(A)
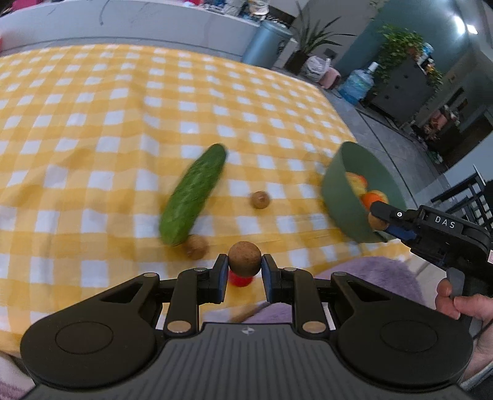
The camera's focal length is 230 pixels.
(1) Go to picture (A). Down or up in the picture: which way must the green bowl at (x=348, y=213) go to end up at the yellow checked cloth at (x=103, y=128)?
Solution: up
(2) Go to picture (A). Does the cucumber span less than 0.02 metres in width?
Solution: no
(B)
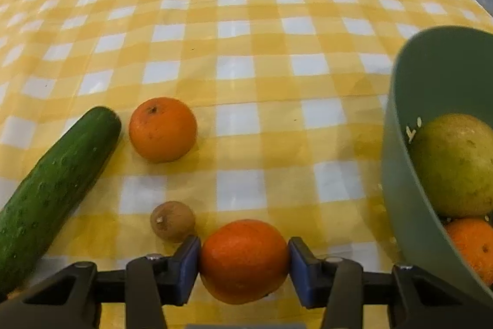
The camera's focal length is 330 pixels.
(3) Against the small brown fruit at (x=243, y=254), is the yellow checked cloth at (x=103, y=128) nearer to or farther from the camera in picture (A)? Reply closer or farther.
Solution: farther
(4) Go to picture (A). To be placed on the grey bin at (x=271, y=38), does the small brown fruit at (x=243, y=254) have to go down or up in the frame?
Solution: up
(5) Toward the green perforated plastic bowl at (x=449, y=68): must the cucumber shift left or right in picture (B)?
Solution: right
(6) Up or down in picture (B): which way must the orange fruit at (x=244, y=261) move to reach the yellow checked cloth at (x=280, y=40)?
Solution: up
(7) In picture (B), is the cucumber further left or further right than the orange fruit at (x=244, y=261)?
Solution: left
